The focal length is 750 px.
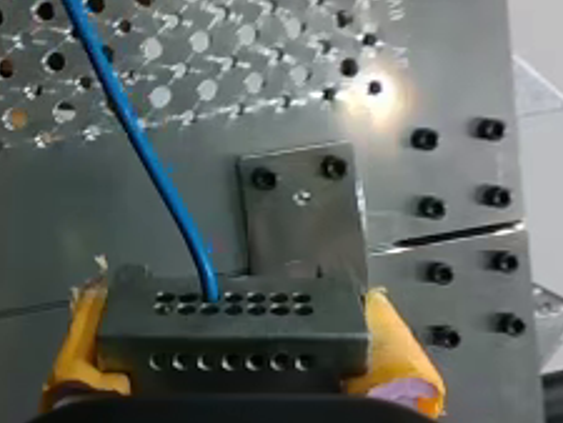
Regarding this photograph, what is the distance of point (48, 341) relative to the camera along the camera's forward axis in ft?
1.035

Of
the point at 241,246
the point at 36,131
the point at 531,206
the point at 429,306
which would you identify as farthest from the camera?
the point at 531,206

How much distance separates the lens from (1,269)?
30.6 centimetres

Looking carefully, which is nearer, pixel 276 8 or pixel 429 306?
pixel 276 8

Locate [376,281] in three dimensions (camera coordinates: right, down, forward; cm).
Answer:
(4.2, 3.1, 34.0)

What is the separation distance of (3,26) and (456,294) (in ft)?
0.740

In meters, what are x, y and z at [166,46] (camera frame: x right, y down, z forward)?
(-0.047, -0.067, 0.304)

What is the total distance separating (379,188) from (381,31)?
0.219ft

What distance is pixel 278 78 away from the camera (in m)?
0.315

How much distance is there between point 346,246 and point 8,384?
0.515 feet

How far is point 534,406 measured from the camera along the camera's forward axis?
0.366 meters

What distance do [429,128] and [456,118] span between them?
1.4 centimetres

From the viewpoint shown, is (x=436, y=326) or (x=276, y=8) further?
(x=436, y=326)

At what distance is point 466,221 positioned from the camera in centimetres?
34.3

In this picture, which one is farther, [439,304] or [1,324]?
[439,304]

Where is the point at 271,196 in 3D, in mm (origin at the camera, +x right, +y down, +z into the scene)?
(-4, -6, 320)

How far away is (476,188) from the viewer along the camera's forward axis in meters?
0.341

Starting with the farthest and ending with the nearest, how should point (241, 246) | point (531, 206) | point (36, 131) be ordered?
point (531, 206)
point (241, 246)
point (36, 131)

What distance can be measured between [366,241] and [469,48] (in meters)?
0.093

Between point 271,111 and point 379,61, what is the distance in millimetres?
50

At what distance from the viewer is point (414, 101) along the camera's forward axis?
1.079 ft

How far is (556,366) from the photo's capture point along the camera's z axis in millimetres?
416

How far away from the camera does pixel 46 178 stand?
11.96 inches
